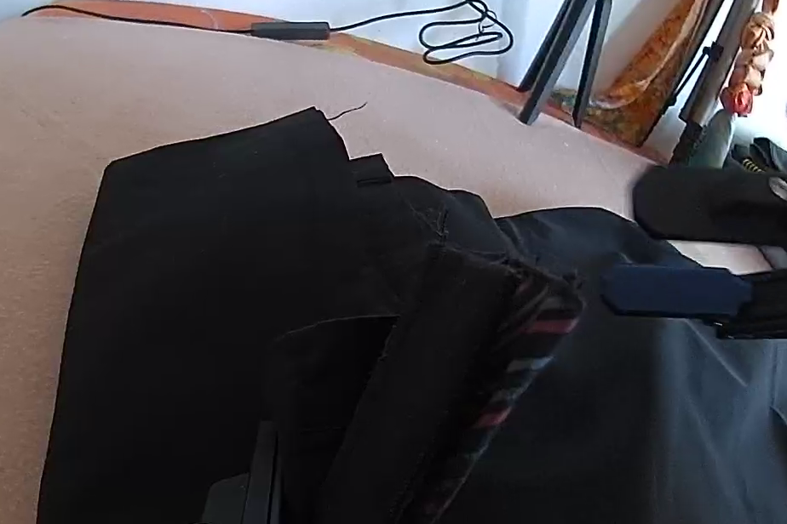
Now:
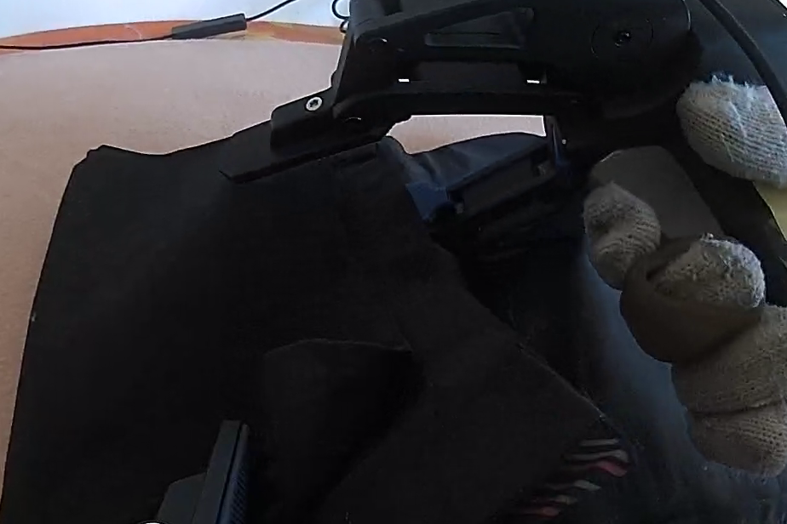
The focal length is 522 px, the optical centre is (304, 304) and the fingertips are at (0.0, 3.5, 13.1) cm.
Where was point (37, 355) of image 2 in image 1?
[76, 373]
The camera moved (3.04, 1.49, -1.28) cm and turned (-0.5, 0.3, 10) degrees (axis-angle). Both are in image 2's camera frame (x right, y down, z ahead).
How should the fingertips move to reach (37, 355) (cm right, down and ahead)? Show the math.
In image 1: (76, 373)
Lens distortion: too large to triangulate
Depth by eye ≈ 15.7 cm
Right of the camera ≈ -8.9 cm
Down from the camera ≈ 1.7 cm
From the fingertips = (right, down, depth) − fingertips = (-8.9, 1.7, 15.7) − (0.0, 3.5, 13.1) = (-8.9, -1.8, 2.6) cm
Between the fingers? no
